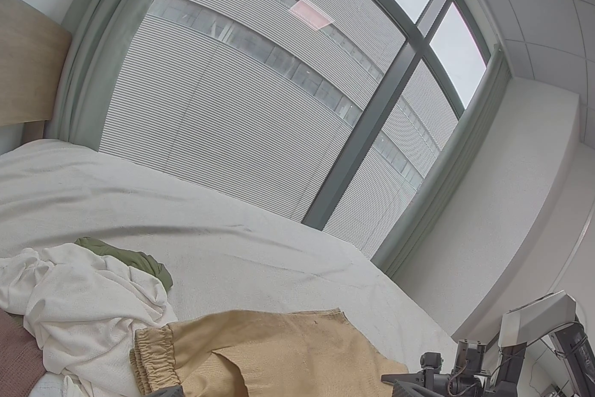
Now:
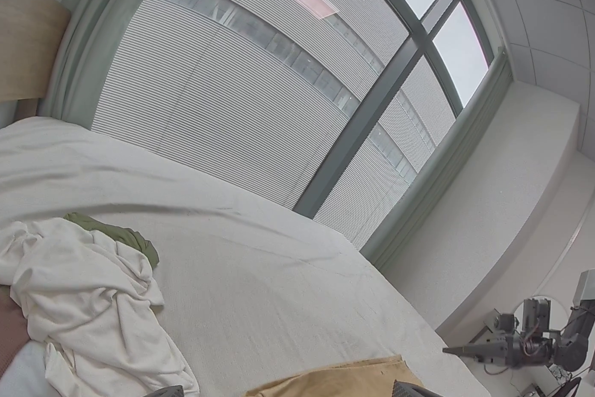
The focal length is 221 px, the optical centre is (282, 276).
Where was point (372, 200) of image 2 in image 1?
[381, 208]
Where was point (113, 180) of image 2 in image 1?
[123, 202]
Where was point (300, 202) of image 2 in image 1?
[309, 214]
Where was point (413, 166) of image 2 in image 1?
[418, 171]
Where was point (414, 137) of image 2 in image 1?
[417, 141]
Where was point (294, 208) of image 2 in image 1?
[303, 221]
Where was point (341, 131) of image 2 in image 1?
[346, 141]
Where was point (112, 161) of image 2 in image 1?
[121, 182]
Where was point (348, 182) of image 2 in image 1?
[355, 192]
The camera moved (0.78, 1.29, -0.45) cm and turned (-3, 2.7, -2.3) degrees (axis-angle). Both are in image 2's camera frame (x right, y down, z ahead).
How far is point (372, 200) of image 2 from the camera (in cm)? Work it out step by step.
Same point in image 1: (381, 208)
Lens distortion: too large to triangulate
Depth by eye ~ 164.3 cm
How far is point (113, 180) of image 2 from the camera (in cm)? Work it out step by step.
Same point in image 1: (123, 202)
Lens distortion: too large to triangulate
Depth by eye ~ 44.6 cm
